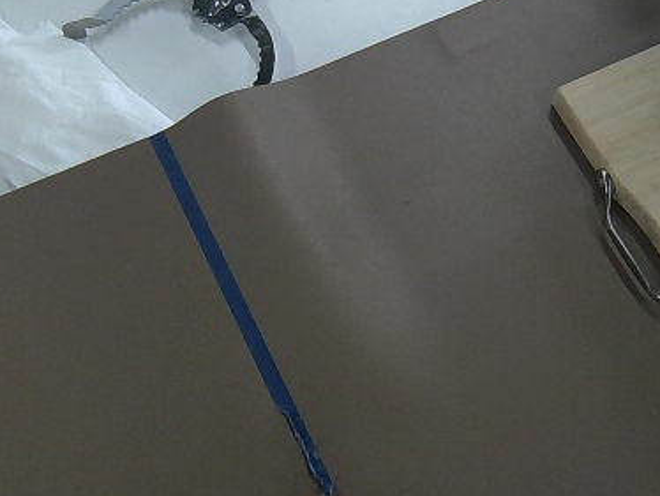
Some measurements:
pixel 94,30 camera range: 67.3 centimeters
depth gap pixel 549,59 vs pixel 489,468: 10.8 centimeters
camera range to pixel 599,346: 47.2 centimeters
